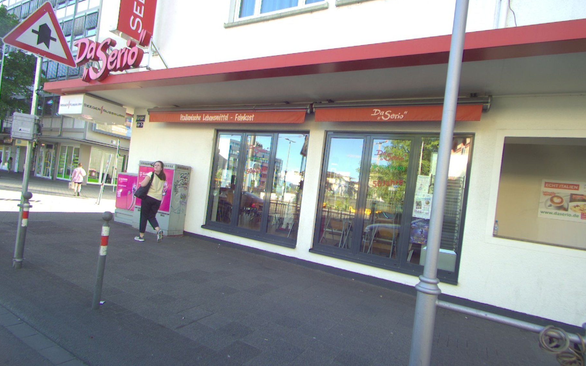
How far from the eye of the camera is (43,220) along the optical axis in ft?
26.3

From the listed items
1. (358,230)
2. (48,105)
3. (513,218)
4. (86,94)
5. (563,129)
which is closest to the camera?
(563,129)

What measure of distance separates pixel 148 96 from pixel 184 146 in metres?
1.41

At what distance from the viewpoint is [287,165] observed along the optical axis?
13830 mm

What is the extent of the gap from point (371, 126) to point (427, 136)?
995 mm

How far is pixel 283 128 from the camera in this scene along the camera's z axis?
6951 mm

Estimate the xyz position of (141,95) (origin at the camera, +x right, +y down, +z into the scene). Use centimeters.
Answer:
(-376, -208, 805)

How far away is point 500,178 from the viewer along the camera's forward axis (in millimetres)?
4932

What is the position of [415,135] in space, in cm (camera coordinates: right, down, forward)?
(216, -80, 563)

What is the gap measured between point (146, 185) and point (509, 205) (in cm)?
752

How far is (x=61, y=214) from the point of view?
31.1ft

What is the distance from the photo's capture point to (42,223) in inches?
302

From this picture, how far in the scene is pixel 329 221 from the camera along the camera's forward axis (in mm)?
6978

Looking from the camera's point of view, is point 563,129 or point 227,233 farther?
point 227,233

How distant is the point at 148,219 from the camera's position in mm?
6971

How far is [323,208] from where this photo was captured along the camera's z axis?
649cm

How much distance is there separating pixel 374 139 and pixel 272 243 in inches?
115

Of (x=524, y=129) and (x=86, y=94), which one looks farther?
(x=86, y=94)

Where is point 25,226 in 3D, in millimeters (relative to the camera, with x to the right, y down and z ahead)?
(-5866, 930, 7006)

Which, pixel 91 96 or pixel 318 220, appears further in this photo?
pixel 91 96

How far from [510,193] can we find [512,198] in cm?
11

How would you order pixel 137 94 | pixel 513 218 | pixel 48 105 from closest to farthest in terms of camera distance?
pixel 513 218 → pixel 137 94 → pixel 48 105

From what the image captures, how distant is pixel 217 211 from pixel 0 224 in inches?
184
